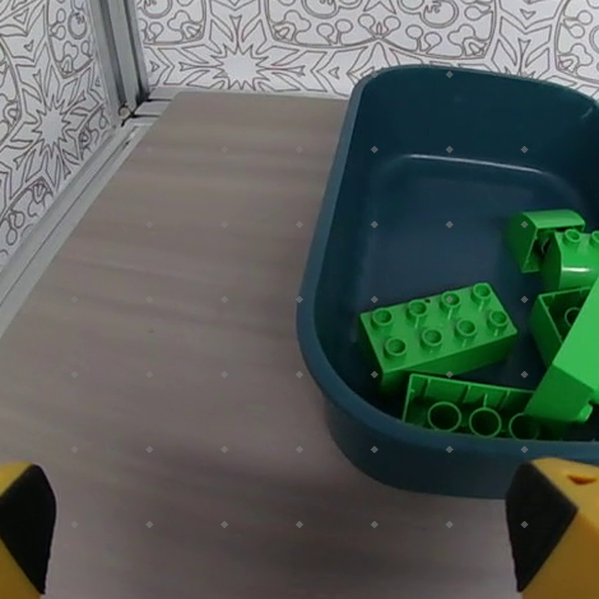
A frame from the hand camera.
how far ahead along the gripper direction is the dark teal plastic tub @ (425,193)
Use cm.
Around 23.0 centimetres forward.
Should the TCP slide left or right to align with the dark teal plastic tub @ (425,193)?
Right, I think.
